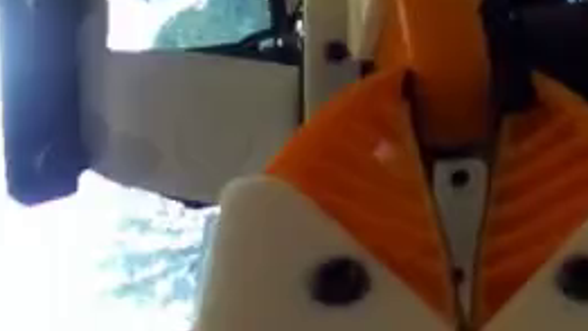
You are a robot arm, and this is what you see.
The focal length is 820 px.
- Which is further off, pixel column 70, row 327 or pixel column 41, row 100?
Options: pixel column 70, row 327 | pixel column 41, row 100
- pixel column 70, row 327
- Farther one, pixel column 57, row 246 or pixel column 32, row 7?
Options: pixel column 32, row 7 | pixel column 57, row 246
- pixel column 57, row 246
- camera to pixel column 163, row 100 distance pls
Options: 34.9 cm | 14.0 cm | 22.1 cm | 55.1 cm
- 34.9 cm
